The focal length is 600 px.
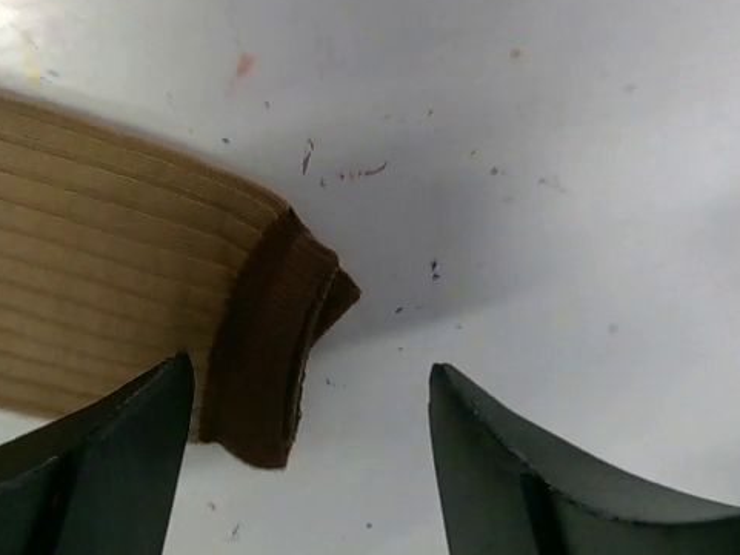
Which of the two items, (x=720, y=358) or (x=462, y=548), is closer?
(x=462, y=548)

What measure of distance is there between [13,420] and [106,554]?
3.31 inches

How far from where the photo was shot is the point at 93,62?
0.438 feet

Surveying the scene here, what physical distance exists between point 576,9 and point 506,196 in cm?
5.2

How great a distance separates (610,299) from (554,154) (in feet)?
0.190

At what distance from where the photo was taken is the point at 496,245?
18.6 cm

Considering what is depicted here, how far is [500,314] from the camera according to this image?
0.641 feet

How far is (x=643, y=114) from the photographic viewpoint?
18.5cm

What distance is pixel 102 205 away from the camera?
0.143m

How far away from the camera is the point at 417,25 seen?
154 millimetres

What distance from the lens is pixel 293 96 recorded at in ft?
0.494

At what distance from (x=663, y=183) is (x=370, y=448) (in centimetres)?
12.7

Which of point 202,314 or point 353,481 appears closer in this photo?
point 202,314

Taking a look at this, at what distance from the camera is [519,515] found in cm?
7.9

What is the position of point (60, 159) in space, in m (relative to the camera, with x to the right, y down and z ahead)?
(-0.072, -0.028, 0.137)

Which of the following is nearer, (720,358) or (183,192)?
(183,192)

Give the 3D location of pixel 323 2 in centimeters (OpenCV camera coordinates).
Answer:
(-1.1, -6.5, 14.5)

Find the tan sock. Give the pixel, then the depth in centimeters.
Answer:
(43, 283), 14.5 centimeters
